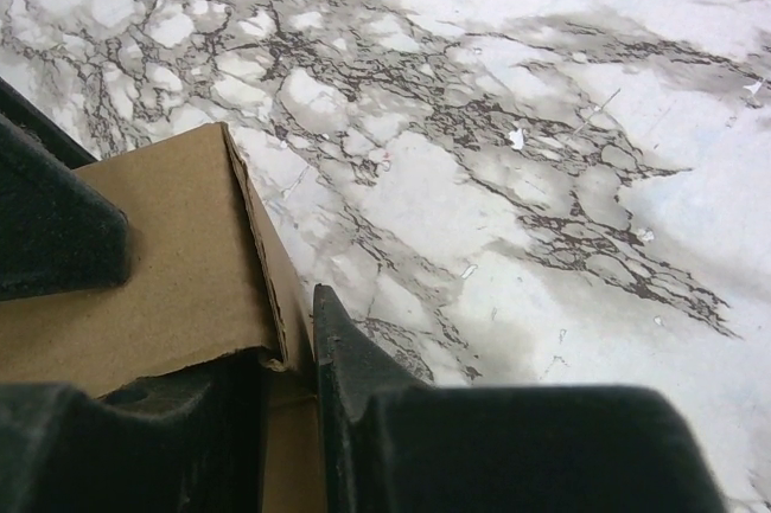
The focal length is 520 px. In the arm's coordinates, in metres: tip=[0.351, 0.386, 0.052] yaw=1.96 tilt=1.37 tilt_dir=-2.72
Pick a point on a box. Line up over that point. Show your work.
Box: at (208, 305)
Going straight down, the gripper lands at: (292, 296)
Error right in the image ≈ 0.000 m
Error up in the image ≈ -0.025 m
Image right, in the arm's axes = (cos(yaw), sin(yaw)) = (cos(1.96), sin(1.96)) = (-0.379, 0.925)
Image up, in the arm's axes = (-sin(yaw), cos(yaw)) = (-0.925, -0.379)
Move = error right × image right + error up × image up = 0.000 × (-0.379, 0.925) + (-0.025) × (-0.925, -0.379) = (0.023, 0.009) m
New position = tip + move = (0.351, 0.386) + (0.023, 0.009) = (0.374, 0.395) m
Length of the move = √(0.023² + 0.009²) = 0.025 m
Already lined up (within 0.02 m)? 0.025 ≥ 0.02, so no
